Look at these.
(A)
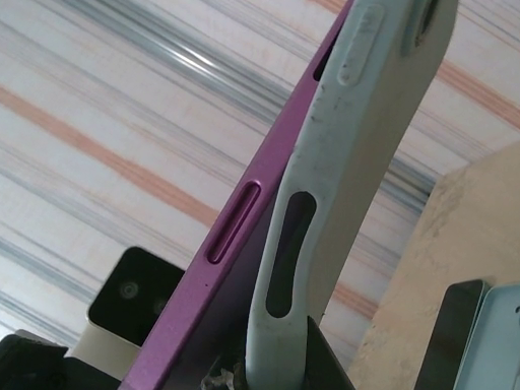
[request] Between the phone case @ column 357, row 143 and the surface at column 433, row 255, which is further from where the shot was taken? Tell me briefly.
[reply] the surface at column 433, row 255
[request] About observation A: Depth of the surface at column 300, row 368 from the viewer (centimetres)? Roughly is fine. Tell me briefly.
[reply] I'd say 7 cm.
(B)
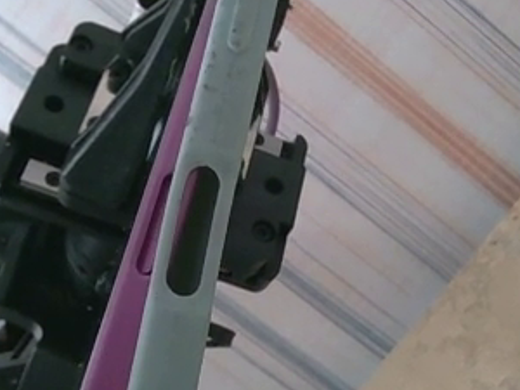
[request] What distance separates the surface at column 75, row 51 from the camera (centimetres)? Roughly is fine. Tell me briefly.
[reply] The camera is 24 cm from the surface at column 75, row 51.
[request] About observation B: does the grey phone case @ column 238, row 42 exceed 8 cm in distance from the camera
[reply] Yes
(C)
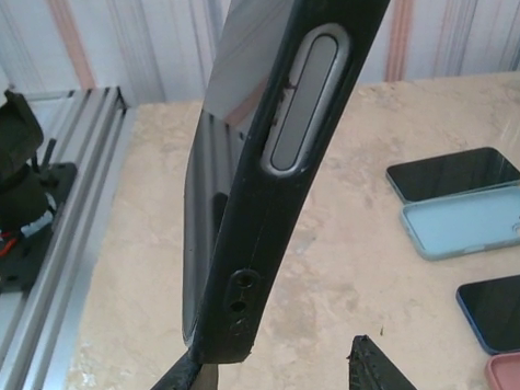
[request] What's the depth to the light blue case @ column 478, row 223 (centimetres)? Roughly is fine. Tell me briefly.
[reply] Roughly 44 cm.
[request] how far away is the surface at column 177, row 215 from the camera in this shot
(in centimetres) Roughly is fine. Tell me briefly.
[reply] About 50 cm from the camera.
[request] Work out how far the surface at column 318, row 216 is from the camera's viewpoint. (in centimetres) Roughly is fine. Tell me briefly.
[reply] Around 48 cm.
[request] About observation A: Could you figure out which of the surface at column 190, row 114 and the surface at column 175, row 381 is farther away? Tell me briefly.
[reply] the surface at column 190, row 114
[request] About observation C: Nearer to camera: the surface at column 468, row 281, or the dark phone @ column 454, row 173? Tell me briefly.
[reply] The surface at column 468, row 281 is closer to the camera.
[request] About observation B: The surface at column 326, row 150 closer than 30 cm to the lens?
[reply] No
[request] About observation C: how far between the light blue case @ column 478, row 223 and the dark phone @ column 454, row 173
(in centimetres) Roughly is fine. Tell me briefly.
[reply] About 8 cm apart.
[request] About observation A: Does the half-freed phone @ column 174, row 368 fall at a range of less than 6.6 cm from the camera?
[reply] No
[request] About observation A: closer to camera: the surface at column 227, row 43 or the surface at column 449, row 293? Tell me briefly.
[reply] The surface at column 449, row 293 is the nearer one.
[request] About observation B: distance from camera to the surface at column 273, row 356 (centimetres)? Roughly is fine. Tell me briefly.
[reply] Estimated at 78 cm.
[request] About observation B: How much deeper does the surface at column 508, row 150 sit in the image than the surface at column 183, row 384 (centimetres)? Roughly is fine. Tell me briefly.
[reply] 66 cm, approximately.
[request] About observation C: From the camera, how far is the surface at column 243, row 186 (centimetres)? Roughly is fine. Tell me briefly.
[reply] Close to 6 cm.
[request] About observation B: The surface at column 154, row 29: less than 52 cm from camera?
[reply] Yes
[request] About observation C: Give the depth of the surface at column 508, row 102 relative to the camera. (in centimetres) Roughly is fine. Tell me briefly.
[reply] That's 62 cm.
